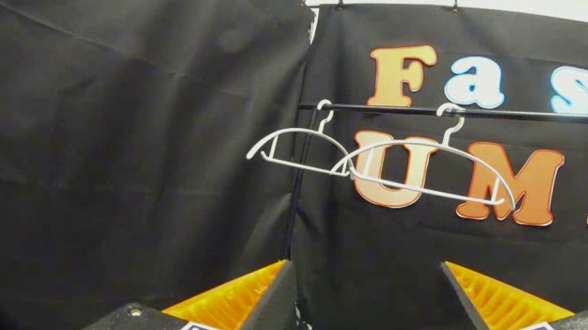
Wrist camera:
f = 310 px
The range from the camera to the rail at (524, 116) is 399 mm.
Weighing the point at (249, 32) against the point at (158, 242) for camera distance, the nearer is the point at (158, 242).
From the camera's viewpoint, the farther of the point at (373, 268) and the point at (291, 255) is the point at (291, 255).
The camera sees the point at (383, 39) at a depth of 1117 mm.
